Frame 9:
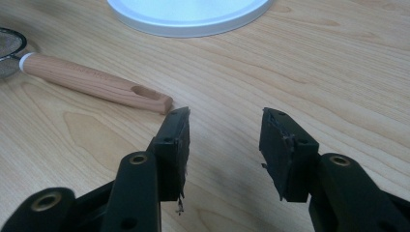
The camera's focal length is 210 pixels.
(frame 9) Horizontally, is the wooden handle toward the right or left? left
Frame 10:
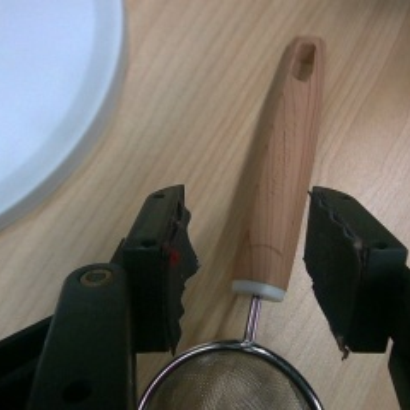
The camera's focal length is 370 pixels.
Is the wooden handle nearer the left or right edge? right
